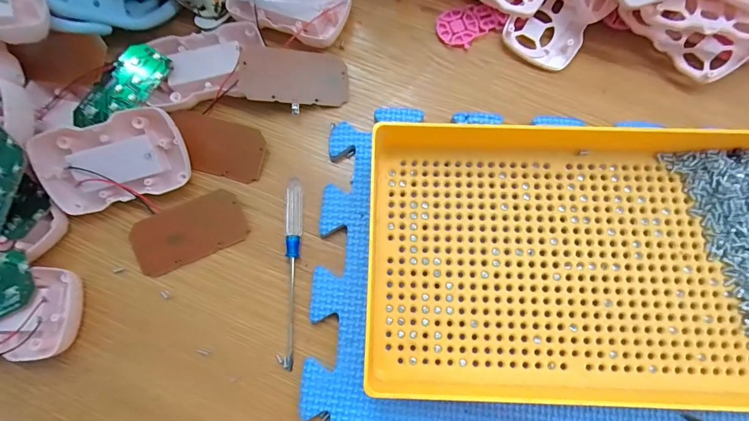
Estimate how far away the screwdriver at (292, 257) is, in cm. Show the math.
Edge pixels: (295, 179), (287, 370)
Actual size across the view ≈ 12.4 cm
Size in pixels = √((295 - 287)² + (370 - 179)²) = 191 px
Focal length ≈ 370 px
Depth = focal length × actual size / size in pixels = 370 × 12.4 / 191 = 24.0 cm
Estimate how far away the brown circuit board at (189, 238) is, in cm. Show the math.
Edge pixels: (134, 253), (241, 207)
Actual size across the view ≈ 7.8 cm
Size in pixels = √((241 - 134)² + (253 - 207)²) = 116 px
Depth = focal length × actual size / size in pixels = 370 × 7.8 / 116 = 24.9 cm
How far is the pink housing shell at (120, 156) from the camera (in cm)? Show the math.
Edge pixels: (38, 180), (183, 141)
Actual size across the view ≈ 10.0 cm
Size in pixels = √((183 - 38)² + (180 - 141)²) = 150 px
Depth = focal length × actual size / size in pixels = 370 × 10.0 / 150 = 24.7 cm
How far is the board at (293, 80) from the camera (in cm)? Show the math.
Edge pixels: (238, 71), (348, 83)
Actual size across the view ≈ 8.0 cm
Size in pixels = √((348 - 238)² + (83 - 71)²) = 111 px
Depth = focal length × actual size / size in pixels = 370 × 8.0 / 111 = 26.7 cm
